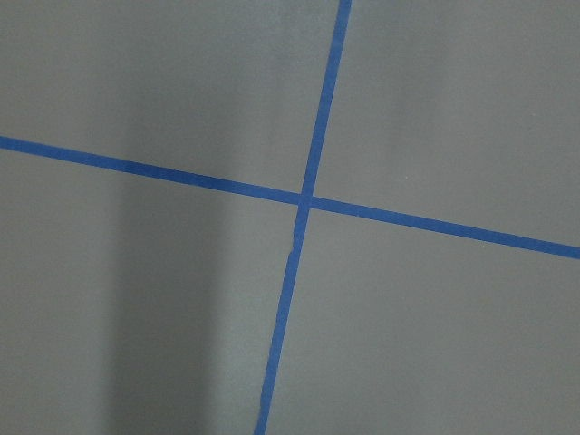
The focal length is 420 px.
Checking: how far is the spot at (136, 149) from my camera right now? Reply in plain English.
Measured from the camera, the spot at (136, 149) is 351 mm away.
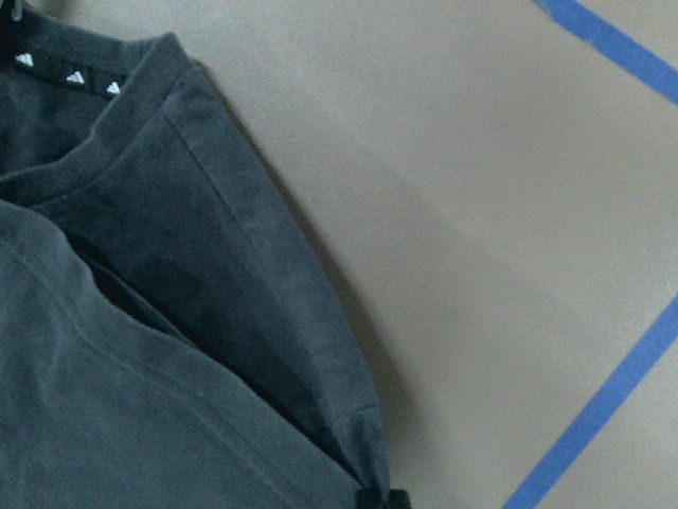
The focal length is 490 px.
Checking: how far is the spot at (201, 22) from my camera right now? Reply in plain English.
Measured from the camera, the spot at (201, 22) is 193 mm away.
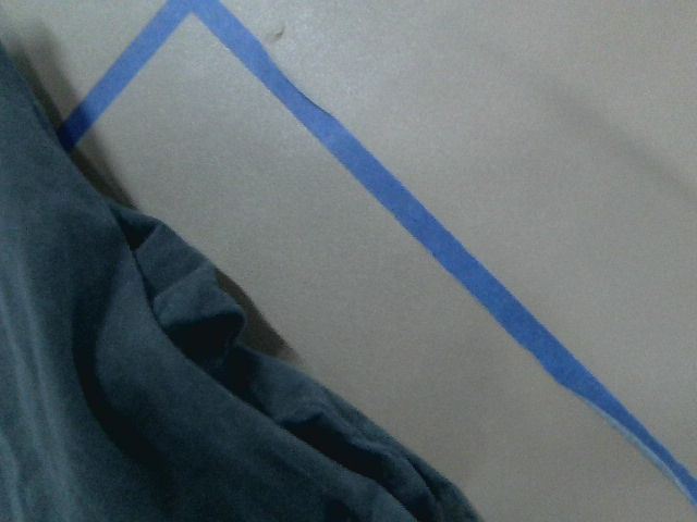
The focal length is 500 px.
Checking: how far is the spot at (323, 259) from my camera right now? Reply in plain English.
Measured from the camera, the spot at (323, 259) is 180 mm away.
